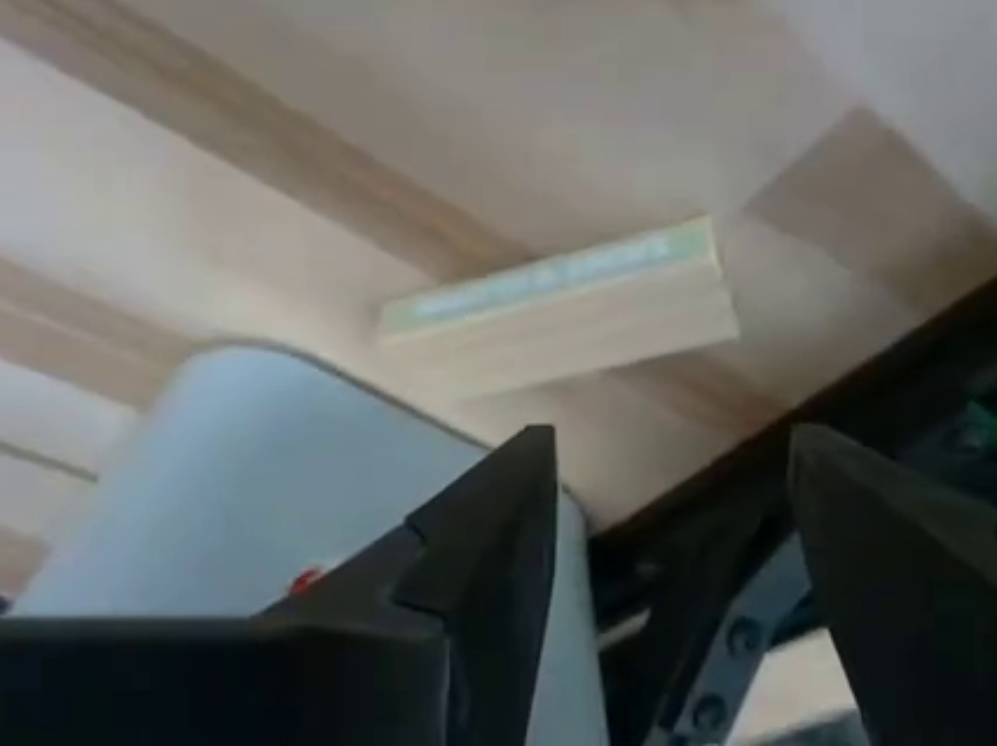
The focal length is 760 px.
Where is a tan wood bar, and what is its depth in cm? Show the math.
Location: (565, 309)
Edge pixels: (538, 260), (569, 375)
Span in pixels = √((569 − 538)² + (375 − 260)²) = 119 px
Physical span ≈ 2.7 cm
Distance from the camera = focal length × physical span ÷ span in pixels = 760 × 2.7 ÷ 119 = 17.2 cm
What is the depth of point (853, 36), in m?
0.13
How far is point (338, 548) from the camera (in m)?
0.16
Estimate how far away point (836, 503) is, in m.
0.09
